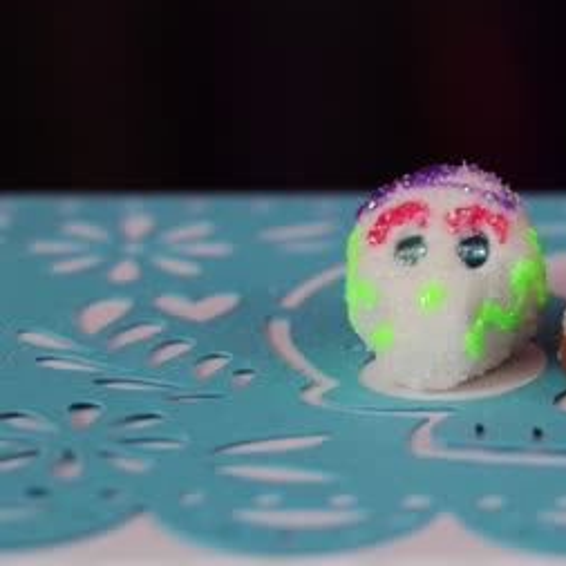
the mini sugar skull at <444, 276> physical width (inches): 0.9
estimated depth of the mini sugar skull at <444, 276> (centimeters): 32.2
